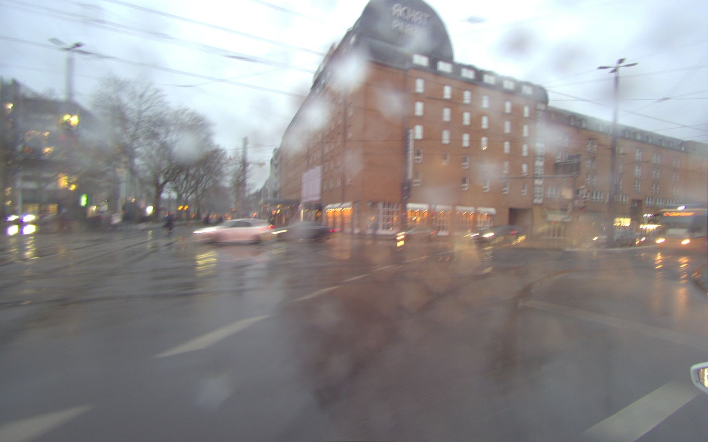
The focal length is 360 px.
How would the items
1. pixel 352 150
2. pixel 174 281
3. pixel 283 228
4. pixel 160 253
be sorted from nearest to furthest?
1. pixel 174 281
2. pixel 160 253
3. pixel 283 228
4. pixel 352 150

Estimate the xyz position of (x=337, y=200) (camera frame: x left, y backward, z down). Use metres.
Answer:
(2.60, -48.68, -3.02)

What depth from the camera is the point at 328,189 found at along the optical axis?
5422 cm

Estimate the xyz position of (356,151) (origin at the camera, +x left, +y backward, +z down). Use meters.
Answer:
(-0.02, -43.03, -8.28)

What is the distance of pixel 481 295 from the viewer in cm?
742

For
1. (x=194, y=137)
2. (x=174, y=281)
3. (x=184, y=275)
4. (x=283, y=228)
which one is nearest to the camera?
(x=174, y=281)

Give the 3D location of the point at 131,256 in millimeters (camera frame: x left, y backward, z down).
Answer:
(6982, -11281, 993)

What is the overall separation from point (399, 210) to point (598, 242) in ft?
67.5

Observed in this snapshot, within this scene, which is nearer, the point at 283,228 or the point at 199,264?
the point at 199,264

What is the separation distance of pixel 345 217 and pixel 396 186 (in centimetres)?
801

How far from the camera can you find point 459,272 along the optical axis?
10.6m

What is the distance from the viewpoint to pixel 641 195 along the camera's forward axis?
225ft

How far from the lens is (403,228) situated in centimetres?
3619

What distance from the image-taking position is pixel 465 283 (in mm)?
8797

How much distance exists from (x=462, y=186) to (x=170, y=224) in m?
34.9

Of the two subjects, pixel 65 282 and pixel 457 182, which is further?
pixel 457 182

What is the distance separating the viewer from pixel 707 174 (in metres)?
79.2

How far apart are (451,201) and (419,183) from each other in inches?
222

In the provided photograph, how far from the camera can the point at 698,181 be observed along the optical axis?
77618mm

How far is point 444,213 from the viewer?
47.4 m

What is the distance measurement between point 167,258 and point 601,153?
7128 centimetres

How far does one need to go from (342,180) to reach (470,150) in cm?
1763

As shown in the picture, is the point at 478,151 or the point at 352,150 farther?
the point at 478,151
